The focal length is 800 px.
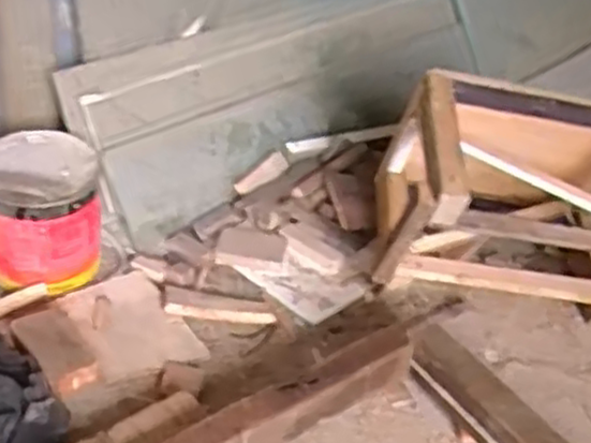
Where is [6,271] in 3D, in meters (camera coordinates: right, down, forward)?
(-0.369, 0.064, 1.015)

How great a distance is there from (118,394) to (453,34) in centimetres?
105.0

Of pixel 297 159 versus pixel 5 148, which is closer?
pixel 5 148

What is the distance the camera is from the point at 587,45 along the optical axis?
1.895 meters

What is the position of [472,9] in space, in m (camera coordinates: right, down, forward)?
(0.371, -0.446, 1.693)

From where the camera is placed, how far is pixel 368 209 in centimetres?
123.7

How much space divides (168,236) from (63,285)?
0.162m

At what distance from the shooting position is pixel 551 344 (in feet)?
3.611

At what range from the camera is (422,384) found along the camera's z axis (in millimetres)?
975

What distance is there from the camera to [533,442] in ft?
2.805

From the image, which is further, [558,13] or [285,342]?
[558,13]

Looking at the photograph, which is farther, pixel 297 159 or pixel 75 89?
pixel 297 159

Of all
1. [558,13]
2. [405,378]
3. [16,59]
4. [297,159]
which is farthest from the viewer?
[558,13]

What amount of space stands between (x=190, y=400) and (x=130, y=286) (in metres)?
0.232

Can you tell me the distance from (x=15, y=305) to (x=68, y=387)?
0.548ft

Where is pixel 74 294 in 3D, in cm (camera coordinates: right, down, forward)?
(-28.5, 9.4, 102.9)

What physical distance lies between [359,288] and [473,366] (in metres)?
0.228

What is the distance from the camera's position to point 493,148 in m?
1.134

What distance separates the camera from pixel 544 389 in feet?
3.350

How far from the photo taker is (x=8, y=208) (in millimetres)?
943

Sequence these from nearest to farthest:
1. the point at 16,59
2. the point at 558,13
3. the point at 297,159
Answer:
the point at 16,59 → the point at 297,159 → the point at 558,13

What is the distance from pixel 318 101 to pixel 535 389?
0.600 meters

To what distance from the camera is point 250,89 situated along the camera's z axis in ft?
4.239
